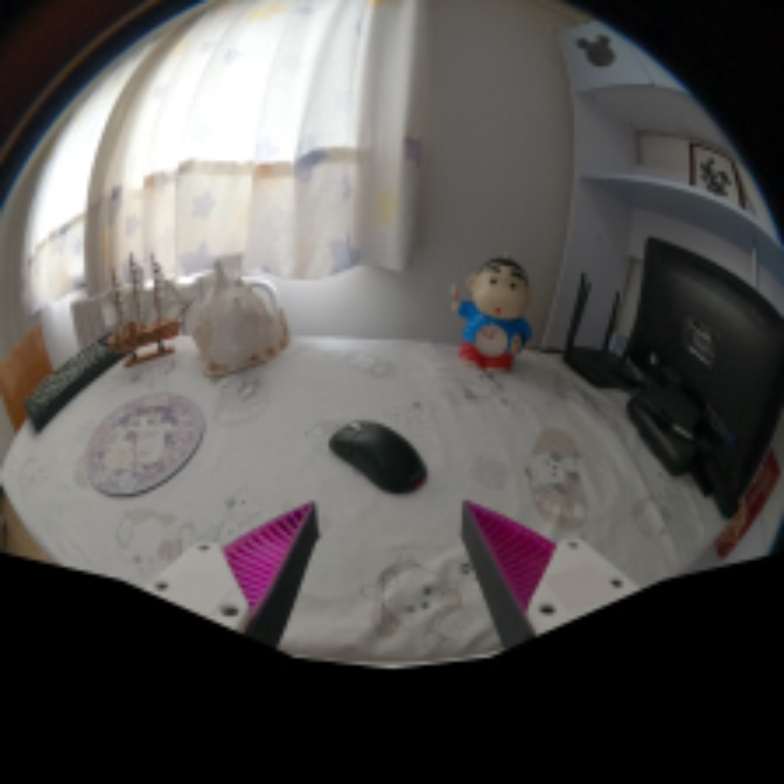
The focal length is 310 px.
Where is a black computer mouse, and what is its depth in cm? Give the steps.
Position in the image: (376, 453)
Edges: (345, 428), (421, 485)
Apparent size = √((421 − 345)² + (485 − 428)²) = 95 px
True size ≈ 11.3 cm
Depth = focal length × true size ÷ apparent size = 310 × 11.3 ÷ 95 = 36.9 cm
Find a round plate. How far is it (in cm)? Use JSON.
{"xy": [145, 442], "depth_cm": 31.4}
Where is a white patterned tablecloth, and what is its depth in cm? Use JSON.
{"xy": [355, 547], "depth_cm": 26.2}
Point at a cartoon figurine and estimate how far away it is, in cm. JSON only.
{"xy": [491, 323], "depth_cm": 54.3}
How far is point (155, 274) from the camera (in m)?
0.435
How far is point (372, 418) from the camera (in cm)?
43.3
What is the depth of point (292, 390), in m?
0.473
